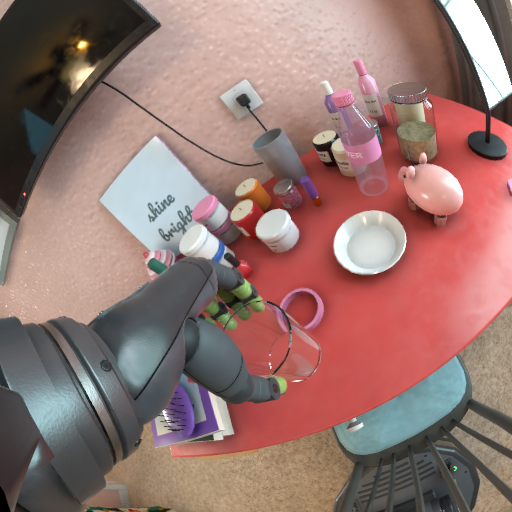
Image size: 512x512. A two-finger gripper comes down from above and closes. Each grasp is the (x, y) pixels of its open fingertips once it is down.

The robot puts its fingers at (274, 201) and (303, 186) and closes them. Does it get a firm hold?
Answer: Yes

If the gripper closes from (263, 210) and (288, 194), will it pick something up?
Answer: No

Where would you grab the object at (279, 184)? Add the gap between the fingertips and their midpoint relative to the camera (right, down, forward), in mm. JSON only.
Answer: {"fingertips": [[276, 203], [301, 187]], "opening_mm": 65, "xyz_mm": [72, -133, 473]}

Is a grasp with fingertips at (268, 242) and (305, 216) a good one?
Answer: No

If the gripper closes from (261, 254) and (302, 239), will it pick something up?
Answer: No

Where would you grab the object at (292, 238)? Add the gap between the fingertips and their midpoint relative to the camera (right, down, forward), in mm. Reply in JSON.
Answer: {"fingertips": [[261, 247], [297, 218]], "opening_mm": 90, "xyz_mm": [45, -45, 430]}

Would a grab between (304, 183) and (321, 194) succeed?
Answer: Yes

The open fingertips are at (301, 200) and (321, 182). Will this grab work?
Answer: Yes

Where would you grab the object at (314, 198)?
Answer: [[301, 195], [319, 185]]

